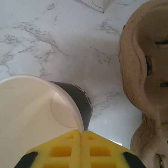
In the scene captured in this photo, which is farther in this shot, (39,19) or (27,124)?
(39,19)

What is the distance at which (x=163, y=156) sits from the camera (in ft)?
0.494

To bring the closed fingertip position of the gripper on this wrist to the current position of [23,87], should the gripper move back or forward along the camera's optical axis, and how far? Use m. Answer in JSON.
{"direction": "forward", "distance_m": 0.030}

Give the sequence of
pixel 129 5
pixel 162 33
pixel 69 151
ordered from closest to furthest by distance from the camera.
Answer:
1. pixel 69 151
2. pixel 162 33
3. pixel 129 5

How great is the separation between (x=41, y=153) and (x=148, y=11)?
4.93 inches

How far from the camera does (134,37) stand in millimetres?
114

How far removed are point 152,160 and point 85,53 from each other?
148 mm

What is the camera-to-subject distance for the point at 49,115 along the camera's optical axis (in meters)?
0.178

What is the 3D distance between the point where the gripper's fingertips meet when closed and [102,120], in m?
0.112

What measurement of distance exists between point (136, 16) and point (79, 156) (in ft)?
0.364

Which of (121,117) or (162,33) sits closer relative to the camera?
(162,33)

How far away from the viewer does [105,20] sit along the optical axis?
0.197 metres

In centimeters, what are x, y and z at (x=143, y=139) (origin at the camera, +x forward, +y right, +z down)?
(13.0, 5.6, 5.2)

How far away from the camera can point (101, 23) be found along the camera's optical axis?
19.8cm

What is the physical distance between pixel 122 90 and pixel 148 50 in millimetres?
66

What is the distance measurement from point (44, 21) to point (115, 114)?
173mm

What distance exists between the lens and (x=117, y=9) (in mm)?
195

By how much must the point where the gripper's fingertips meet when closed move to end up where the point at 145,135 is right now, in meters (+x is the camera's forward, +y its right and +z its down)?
(0.038, 0.060, 0.013)

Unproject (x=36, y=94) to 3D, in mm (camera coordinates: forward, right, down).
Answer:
(148, -52, 12)

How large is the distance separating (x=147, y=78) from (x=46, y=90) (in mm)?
114

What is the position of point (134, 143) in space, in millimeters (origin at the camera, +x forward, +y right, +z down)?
(144, 53, 62)

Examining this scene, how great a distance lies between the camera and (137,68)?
11.3cm

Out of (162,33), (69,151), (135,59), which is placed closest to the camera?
(69,151)

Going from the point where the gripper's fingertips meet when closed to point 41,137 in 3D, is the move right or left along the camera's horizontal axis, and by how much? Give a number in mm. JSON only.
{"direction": "left", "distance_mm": 46}

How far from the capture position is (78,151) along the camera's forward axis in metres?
0.064

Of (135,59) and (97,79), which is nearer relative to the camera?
(135,59)

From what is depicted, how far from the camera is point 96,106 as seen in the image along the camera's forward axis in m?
0.201
